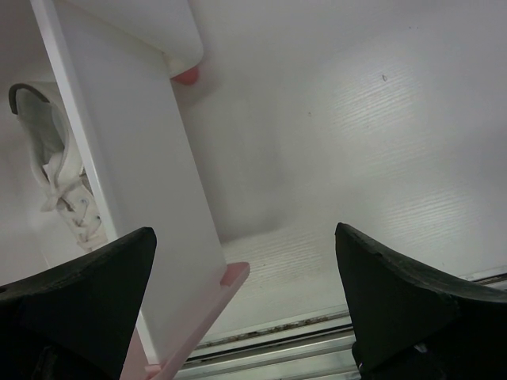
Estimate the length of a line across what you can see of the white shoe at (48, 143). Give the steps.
Physical size ~ 15.8 cm
Edge pixels: (29, 83), (81, 247)
Apparent size = sqrt((81 - 29)**2 + (247 - 83)**2) = 172 px
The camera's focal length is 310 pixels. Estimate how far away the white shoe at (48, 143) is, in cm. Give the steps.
Depth = focal length * physical size / apparent size = 310 * 15.8 / 172 = 28.5 cm
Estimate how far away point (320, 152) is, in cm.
37.7
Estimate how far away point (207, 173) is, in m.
0.417
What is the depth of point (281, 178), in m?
0.393
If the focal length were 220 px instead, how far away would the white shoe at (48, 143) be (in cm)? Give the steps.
Depth = focal length * physical size / apparent size = 220 * 15.8 / 172 = 20.2 cm
